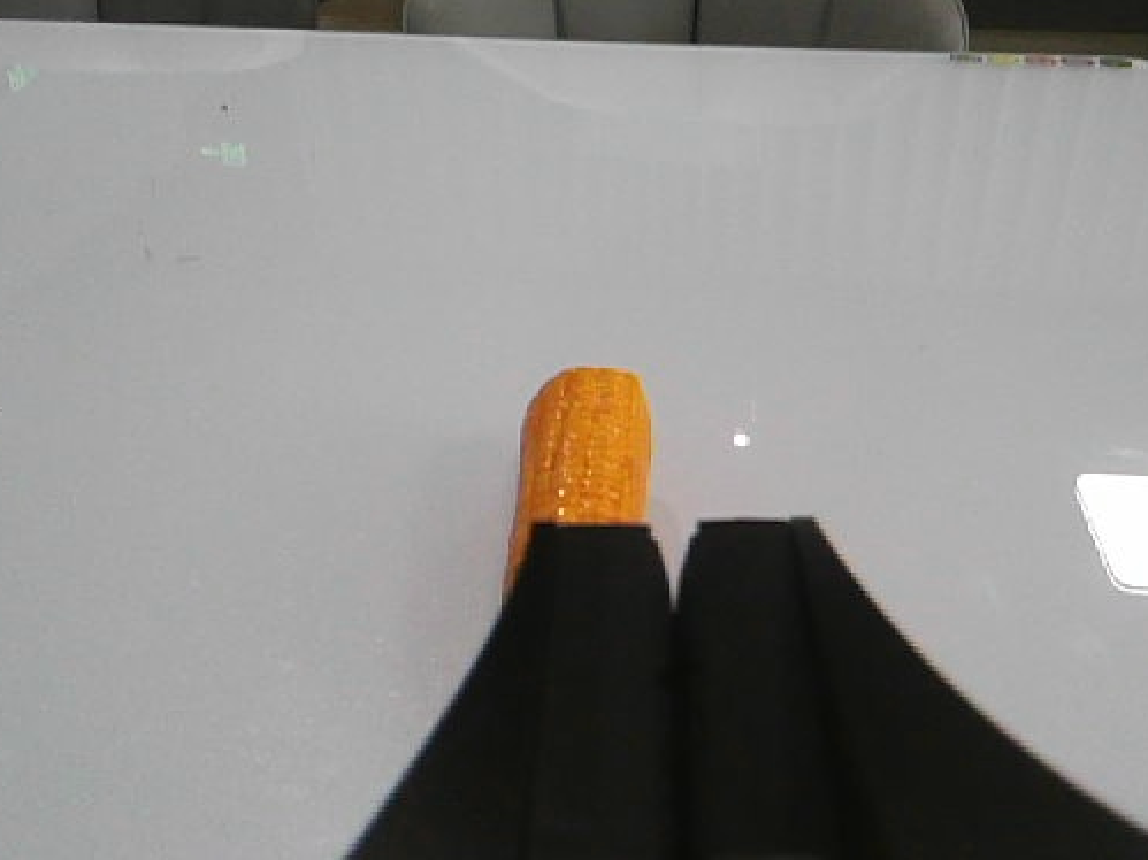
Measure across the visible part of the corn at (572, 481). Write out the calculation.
Real span ≈ 4.0 cm
Edges: (521, 476), (649, 489)
Apparent span = √((649 - 521)² + (489 - 476)²) = 129 px
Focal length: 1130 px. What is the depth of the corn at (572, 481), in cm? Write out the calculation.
Depth = focal length · real span / apparent span = 1130 · 4.0 / 129 = 35.0 cm
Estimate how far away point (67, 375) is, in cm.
45.5
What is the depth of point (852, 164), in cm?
67.6
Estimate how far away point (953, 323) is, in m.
0.510
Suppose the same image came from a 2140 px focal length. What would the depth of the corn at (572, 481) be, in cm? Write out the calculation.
Depth = focal length · real span / apparent span = 2140 · 4.0 / 129 = 66.4 cm
